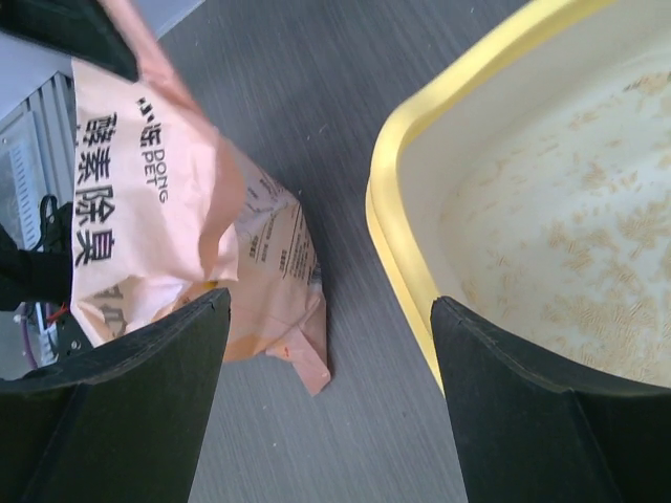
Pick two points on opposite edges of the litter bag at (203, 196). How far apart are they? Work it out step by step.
Physical span ≈ 15.7 cm
Opposite edges: (74, 195), (292, 197)
Span in the image = √((292 - 74)² + (197 - 195)²) = 218 px
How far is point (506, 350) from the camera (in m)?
0.092
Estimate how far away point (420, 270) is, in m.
0.207
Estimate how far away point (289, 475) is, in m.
0.372
